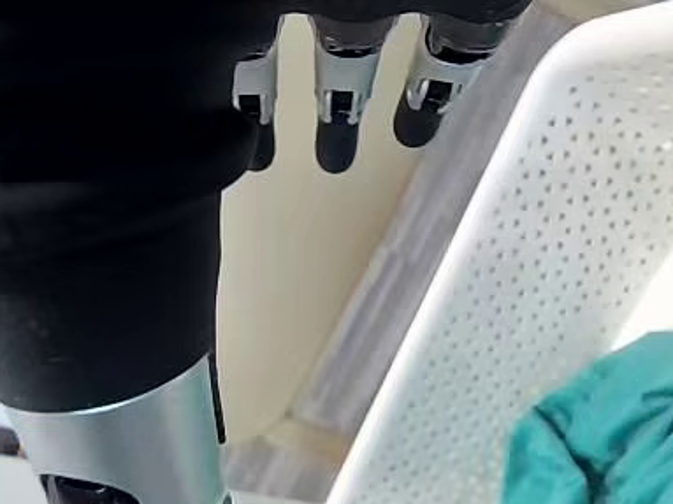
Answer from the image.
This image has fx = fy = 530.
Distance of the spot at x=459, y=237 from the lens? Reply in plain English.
In this image, the depth of the spot at x=459, y=237 is roughly 29 centimeters.
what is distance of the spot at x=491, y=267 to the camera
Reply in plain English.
The spot at x=491, y=267 lies at roughly 29 centimeters from the camera.
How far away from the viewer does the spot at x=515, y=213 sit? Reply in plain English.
Seen from the camera, the spot at x=515, y=213 lies at a depth of 29 centimeters.
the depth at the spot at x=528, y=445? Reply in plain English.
The range from the camera to the spot at x=528, y=445 is 31 centimeters.
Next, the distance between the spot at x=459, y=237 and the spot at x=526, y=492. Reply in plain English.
From the spot at x=459, y=237 to the spot at x=526, y=492 it is 15 centimeters.
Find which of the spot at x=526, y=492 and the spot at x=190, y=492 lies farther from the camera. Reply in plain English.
Ranking the spot at x=526, y=492 and the spot at x=190, y=492 by depth, the farther comes out as the spot at x=526, y=492.
